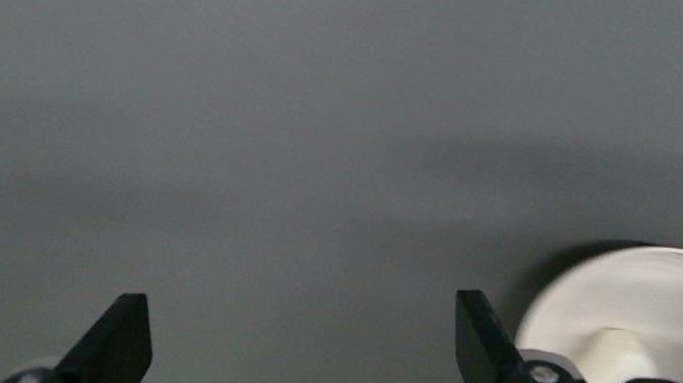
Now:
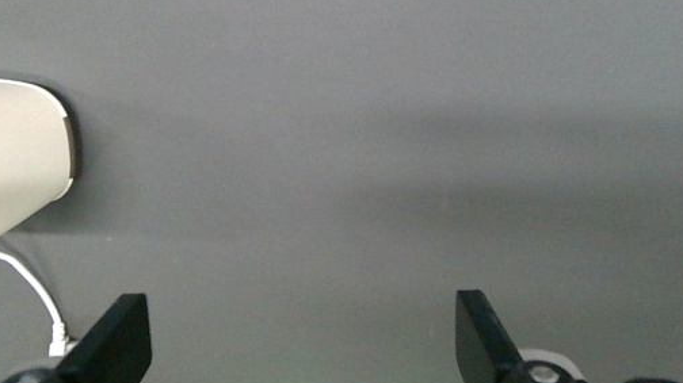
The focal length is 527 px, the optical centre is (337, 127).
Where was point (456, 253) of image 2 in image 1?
[176, 259]
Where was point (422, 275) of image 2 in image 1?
[138, 283]
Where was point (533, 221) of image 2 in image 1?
[266, 225]
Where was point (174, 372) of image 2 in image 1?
out of view
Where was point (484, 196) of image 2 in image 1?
[204, 189]
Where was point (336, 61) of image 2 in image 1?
[15, 3]
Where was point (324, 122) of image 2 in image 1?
[7, 80]
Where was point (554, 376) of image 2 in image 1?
on the gripper
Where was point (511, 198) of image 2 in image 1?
[237, 193]
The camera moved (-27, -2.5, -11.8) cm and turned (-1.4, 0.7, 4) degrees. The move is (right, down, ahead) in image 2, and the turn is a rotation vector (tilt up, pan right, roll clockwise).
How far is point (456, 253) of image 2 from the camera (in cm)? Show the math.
Match in image 1: (176, 259)
Lens distortion: small
With the camera's turn undone = (176, 259) rotated by (1.4, -0.7, -4) degrees = (179, 257)
Parallax in x = 179 - 456 = -277 px
Pixels from centre = 179 - 337 = -158 px
Depth = (focal length · move right - pixels from centre · move ahead) / parallax = (527 · (-27) - (-158) · (-11.8)) / (-277) = (-14229 - 1864.4) / (-277) = -16093.4 / (-277) = 58.1 cm
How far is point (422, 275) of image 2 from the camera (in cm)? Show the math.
Match in image 1: (138, 283)
Lens distortion: small
With the camera's turn undone = (138, 283) rotated by (1.4, -0.7, -4) degrees = (143, 283)
Parallax in x = 143 - 422 = -279 px
Pixels from centre = 143 - 337 = -194 px
Depth = (focal length · move right - pixels from centre · move ahead) / parallax = (527 · (-27) - (-194) · (-11.8)) / (-279) = (-14229 - 2289.2) / (-279) = -16518.2 / (-279) = 59.2 cm
